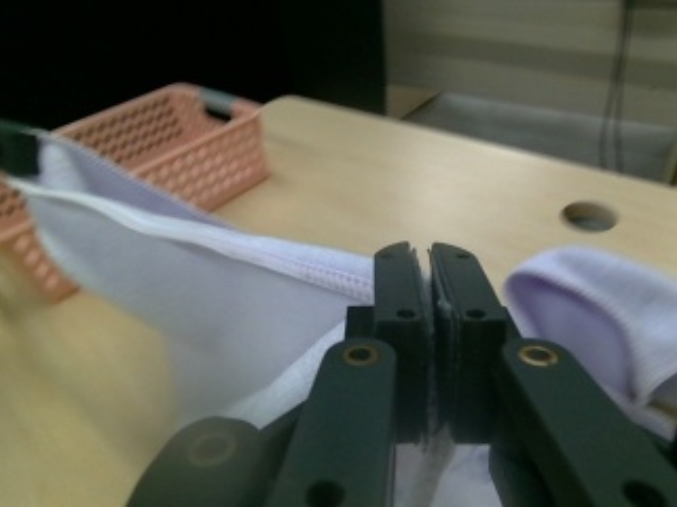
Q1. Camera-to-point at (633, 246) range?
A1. 37.2 cm

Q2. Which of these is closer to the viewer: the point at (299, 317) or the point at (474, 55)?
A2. the point at (299, 317)

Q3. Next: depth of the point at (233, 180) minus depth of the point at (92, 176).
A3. 27.4 cm

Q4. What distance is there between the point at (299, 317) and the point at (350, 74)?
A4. 135.5 cm

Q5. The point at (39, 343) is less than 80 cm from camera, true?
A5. yes

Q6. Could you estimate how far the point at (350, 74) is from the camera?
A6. 138.3 cm

